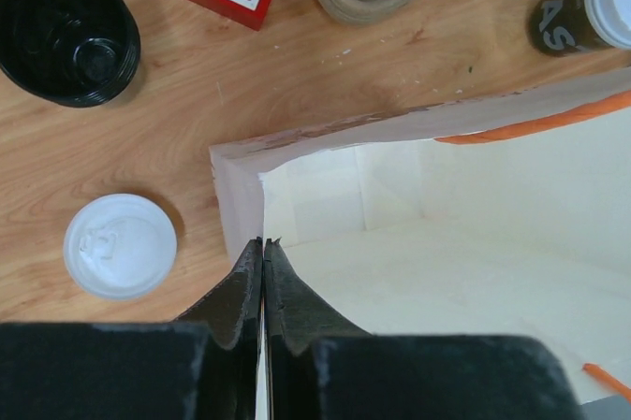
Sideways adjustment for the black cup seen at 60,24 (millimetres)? Probably 159 millimetres to the left.
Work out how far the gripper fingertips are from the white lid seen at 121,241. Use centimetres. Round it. Around 24 centimetres, I'd say.
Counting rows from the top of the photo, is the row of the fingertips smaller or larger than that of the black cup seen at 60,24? The row number is larger for the fingertips.
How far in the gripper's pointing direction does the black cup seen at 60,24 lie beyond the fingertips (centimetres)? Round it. Something like 22 centimetres.
